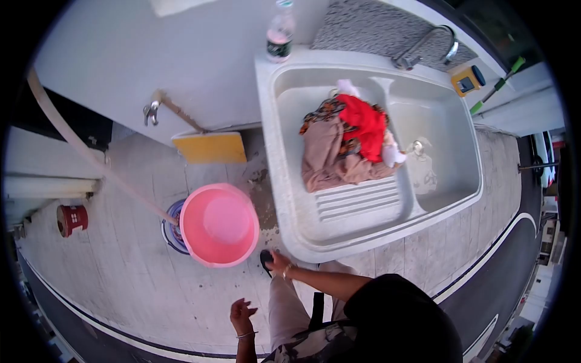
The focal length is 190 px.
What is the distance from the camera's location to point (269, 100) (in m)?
0.379

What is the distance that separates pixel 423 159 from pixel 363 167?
490 mm

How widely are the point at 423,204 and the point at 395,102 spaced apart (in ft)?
1.516

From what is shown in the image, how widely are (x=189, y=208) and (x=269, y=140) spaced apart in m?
0.524

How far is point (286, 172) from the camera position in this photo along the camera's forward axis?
1.276ft

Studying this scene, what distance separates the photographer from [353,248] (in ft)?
1.272

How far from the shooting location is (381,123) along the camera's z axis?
34.5 centimetres

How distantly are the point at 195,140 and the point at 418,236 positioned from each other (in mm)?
1795

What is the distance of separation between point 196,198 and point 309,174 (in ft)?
1.650

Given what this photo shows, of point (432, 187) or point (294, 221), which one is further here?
point (432, 187)

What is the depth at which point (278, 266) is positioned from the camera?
0.578 m

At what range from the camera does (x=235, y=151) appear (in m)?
1.001

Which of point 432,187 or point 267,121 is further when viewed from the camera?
point 432,187

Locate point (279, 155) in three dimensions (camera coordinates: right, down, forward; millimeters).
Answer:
(-22, -70, 382)

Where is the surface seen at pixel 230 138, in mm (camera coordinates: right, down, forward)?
(-308, -266, 904)

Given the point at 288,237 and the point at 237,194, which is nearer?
the point at 288,237

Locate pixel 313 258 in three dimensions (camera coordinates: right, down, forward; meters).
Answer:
(0.050, 0.147, 0.378)

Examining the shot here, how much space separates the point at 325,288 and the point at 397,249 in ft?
3.840

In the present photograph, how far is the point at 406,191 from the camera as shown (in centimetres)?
45.0

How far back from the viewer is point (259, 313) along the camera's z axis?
1194mm

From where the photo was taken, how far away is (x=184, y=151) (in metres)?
0.954
